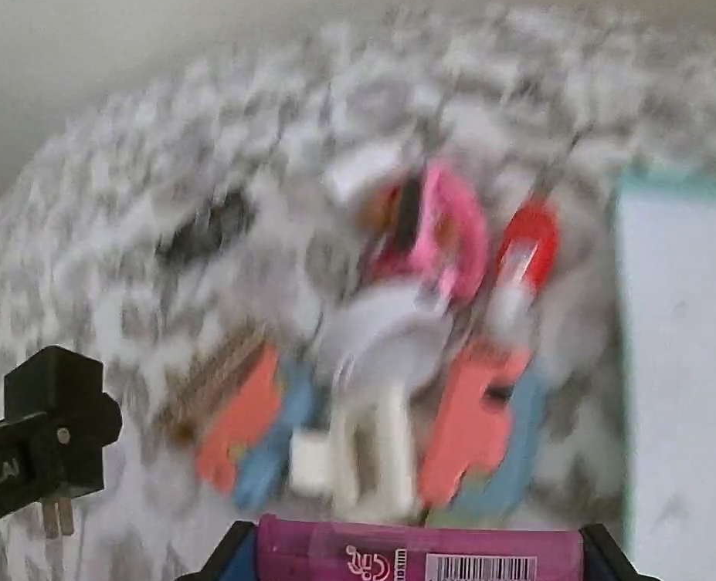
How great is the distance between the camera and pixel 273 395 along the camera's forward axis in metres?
0.202

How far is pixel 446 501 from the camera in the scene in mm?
151

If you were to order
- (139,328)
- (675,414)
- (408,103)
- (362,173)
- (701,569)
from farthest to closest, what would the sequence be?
(408,103), (139,328), (362,173), (675,414), (701,569)

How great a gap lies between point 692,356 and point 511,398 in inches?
3.42

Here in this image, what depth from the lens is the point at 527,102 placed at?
0.303 m

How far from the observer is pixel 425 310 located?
18.0 cm

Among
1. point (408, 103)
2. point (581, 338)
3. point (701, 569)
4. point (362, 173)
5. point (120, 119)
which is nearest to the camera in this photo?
point (701, 569)

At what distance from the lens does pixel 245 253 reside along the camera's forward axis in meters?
0.290

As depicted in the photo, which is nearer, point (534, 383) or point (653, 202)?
point (534, 383)

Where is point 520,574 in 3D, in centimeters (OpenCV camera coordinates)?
(3.5, 6.1, 8.6)

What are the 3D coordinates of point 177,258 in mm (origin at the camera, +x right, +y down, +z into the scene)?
(-124, -27, 312)

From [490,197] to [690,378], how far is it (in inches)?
5.62

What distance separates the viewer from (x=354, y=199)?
0.248 metres

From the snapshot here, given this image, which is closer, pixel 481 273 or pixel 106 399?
pixel 106 399

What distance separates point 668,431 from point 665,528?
3.9cm

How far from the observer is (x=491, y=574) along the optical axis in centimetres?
8.7

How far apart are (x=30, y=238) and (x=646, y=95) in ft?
1.978

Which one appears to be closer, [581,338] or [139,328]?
[581,338]

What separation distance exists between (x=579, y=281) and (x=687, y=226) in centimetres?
7.3

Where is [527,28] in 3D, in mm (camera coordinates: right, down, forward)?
(144, -255, 378)

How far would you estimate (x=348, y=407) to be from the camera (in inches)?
7.00

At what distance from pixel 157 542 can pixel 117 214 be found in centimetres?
29.3

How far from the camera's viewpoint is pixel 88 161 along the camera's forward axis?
51.1cm
